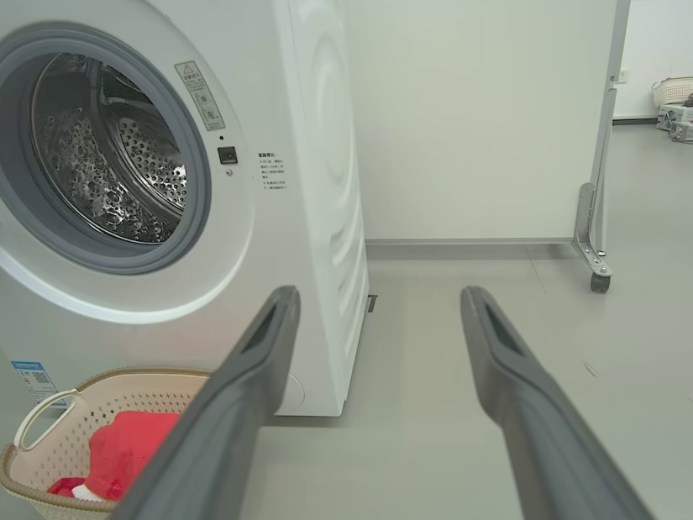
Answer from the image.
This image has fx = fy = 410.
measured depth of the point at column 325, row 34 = 65.5 cm
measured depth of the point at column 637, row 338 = 82.8 cm
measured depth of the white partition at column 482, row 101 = 101.8 cm
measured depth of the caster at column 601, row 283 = 98.9 cm
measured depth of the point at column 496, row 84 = 99.9 cm
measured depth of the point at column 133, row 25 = 48.7 cm
